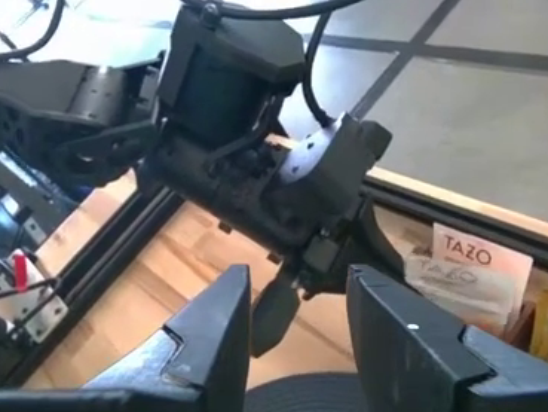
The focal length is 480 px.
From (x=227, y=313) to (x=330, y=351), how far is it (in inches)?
13.70

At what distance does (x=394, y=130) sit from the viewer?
5.634 ft

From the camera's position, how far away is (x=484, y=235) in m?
0.393

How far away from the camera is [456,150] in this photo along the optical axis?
60.73 inches

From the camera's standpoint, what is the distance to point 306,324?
432mm

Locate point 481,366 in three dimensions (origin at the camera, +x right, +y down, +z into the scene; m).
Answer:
(0.027, 0.021, 0.064)

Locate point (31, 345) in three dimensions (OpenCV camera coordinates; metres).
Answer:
(-0.276, 0.159, 0.541)

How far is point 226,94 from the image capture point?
0.922 feet

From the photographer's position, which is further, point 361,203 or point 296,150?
point 361,203

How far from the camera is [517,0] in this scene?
6.107 feet

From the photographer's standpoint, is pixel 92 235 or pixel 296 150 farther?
pixel 92 235

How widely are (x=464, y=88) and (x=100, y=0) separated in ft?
11.017

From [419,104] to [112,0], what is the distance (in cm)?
307.2

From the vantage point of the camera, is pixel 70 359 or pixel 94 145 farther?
pixel 70 359

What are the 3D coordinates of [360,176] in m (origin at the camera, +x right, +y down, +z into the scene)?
(0.052, -0.018, 0.296)

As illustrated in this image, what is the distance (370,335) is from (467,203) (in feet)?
1.194

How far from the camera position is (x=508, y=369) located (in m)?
0.063

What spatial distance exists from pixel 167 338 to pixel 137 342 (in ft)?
1.547

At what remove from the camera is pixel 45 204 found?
1.495 metres

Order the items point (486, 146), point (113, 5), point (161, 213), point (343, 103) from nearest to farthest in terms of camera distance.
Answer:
point (161, 213), point (486, 146), point (343, 103), point (113, 5)

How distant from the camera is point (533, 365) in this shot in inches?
2.55

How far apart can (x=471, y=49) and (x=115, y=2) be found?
9.835 feet

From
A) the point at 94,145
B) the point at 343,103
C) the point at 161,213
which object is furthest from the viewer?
the point at 343,103
